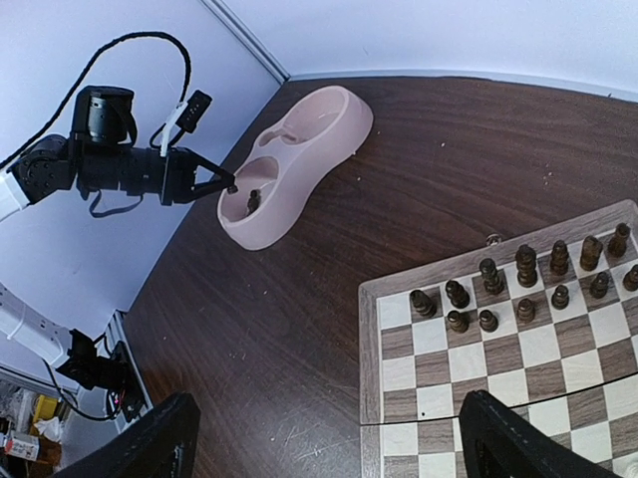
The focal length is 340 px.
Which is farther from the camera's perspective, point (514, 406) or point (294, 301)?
point (294, 301)

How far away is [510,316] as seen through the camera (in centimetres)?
24.4

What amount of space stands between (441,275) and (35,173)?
1.492 ft

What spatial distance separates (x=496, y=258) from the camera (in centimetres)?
27.5

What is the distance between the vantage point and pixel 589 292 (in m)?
0.211

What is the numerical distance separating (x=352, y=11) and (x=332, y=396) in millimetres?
568

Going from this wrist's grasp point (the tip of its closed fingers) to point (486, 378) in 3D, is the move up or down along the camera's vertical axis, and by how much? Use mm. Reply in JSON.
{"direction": "down", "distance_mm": 58}

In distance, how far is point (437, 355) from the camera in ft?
0.868

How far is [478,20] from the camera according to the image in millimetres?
359

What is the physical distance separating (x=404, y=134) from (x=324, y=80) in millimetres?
302

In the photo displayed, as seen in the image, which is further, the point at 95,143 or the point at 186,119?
the point at 186,119

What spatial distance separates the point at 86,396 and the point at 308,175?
76.6cm

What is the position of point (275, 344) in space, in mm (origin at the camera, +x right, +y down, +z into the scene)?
(-60, 133, 401)

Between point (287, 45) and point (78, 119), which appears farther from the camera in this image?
point (287, 45)

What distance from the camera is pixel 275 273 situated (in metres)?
0.460

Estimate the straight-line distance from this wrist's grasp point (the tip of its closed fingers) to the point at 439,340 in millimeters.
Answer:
206

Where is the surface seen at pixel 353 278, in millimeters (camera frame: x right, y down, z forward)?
(33, 48, 384)

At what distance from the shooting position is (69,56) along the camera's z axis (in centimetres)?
47.9

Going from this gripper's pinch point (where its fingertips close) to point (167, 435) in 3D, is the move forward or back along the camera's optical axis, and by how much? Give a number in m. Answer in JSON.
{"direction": "back", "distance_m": 0.021}

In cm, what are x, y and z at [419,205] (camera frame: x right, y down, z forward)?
(11.0, -3.5, 38.0)

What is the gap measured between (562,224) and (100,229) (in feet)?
2.687

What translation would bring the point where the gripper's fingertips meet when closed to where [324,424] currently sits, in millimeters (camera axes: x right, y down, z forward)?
(-1, 140, 221)

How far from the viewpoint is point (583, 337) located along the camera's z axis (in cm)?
19.9

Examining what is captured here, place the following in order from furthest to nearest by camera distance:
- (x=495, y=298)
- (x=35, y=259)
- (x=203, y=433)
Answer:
(x=35, y=259) > (x=203, y=433) > (x=495, y=298)

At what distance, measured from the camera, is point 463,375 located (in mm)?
243

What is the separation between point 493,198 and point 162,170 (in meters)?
0.383

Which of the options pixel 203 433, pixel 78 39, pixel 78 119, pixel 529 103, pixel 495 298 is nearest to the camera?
pixel 495 298
